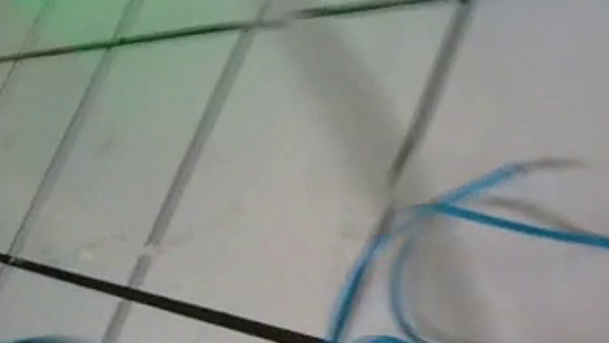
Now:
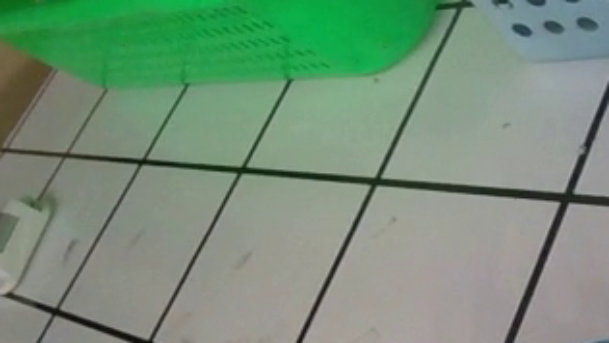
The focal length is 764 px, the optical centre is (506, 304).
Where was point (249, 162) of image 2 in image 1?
[119, 32]
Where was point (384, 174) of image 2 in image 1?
[262, 13]
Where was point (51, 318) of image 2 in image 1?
out of view
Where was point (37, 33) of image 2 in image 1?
out of view
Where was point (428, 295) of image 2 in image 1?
[300, 148]
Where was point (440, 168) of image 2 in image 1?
out of view
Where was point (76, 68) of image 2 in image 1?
out of view
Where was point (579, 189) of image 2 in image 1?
out of view
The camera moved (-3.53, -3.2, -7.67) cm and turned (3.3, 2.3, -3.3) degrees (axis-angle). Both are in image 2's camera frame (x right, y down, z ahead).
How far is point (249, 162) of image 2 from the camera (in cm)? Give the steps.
Same point in image 1: (119, 32)
Lens distortion: small
With the camera's turn undone = (119, 32) rotated by (-3.3, -2.3, 3.3) degrees = (103, 53)
Disparity in x = 103 − 249 = -146 px
Pixels from centre = 103 − 506 = -403 px
Depth = (focal length × move right − pixels from centre × move ahead) ÷ disparity = (764 × (-3.53) − (-403) × (-7.67)) ÷ (-146) = (-2696.92 − 3091.01) ÷ (-146) = -5787.93 ÷ (-146) = 39.6 cm
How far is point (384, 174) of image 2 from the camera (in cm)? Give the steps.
Same point in image 1: (262, 13)
Lens distortion: small
With the camera's turn undone = (262, 13) rotated by (-3.3, -2.3, 3.3) degrees = (249, 45)
Disparity in x = 249 − 384 = -135 px
Pixels from centre = 249 − 506 = -257 px
Depth = (focal length × move right − pixels from centre × move ahead) ÷ disparity = (764 × (-3.53) − (-257) × (-7.67)) ÷ (-135) = (-2696.92 − 1971.19) ÷ (-135) = -4668.11 ÷ (-135) = 34.6 cm
